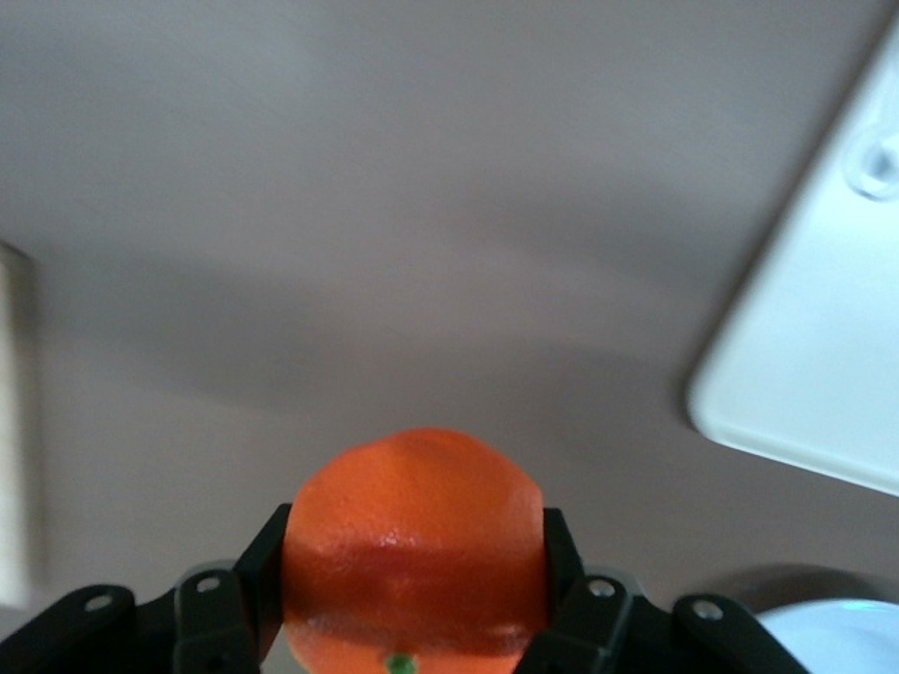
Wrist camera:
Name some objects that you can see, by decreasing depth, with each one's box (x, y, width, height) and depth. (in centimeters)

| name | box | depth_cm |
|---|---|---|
| white bowl | [759, 600, 140, 74] | 38.9 |
| white cutting board | [688, 21, 211, 473] | 31.6 |

